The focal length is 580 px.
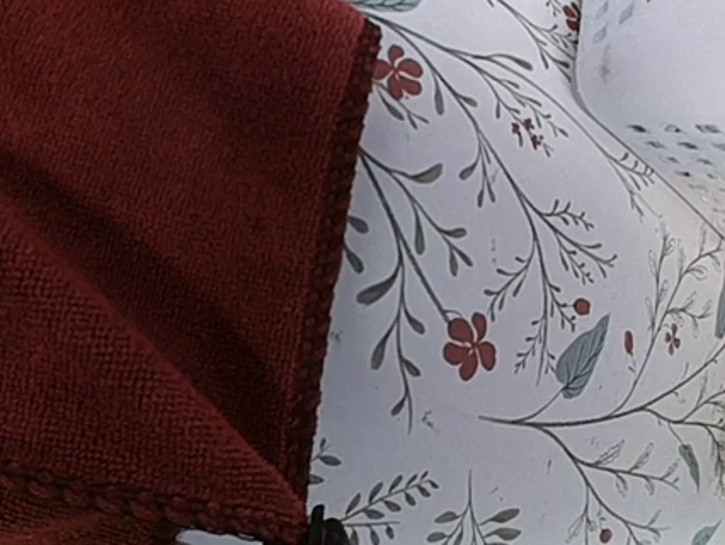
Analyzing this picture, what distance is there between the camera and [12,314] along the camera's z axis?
0.300 ft

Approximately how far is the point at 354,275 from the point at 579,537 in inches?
5.00

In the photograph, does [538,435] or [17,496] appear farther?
[538,435]

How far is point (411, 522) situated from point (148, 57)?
0.432ft

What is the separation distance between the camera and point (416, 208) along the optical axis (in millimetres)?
148

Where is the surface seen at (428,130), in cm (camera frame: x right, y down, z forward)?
(1.8, -3.8, 15.1)

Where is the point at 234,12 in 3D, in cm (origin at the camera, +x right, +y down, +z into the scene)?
(-2.9, -6.0, 12.2)

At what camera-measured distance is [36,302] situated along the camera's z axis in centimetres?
9.3

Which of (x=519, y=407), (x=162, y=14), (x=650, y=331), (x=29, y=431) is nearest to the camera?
(x=29, y=431)

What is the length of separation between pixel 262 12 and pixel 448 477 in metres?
0.13

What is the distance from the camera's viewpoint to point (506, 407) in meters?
0.16

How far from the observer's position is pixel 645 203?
0.20m

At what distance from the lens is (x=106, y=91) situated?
0.11 m

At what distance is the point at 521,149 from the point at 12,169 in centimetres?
13.8

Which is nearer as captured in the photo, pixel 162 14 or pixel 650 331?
pixel 162 14

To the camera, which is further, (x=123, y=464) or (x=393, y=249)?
(x=393, y=249)

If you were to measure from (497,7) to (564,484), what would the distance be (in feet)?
0.51

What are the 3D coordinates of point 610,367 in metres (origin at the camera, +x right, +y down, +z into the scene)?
(0.086, 0.033, 0.187)

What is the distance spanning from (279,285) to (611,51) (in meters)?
0.12

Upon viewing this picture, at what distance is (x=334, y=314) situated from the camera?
5.33 inches

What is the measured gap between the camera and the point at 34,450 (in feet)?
0.29

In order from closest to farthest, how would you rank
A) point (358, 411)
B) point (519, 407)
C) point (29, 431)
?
point (29, 431) → point (358, 411) → point (519, 407)

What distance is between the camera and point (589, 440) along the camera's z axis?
0.18 m
